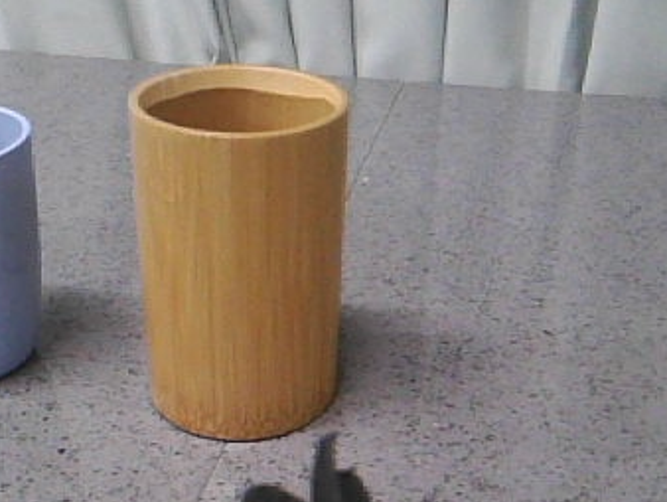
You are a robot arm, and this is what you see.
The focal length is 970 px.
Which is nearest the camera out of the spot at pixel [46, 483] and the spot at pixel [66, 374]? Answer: spot at pixel [46, 483]
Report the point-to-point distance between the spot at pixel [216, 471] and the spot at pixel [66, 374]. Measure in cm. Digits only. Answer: 10
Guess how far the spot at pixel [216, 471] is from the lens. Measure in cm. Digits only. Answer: 37
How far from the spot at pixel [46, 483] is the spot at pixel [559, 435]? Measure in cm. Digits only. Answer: 20
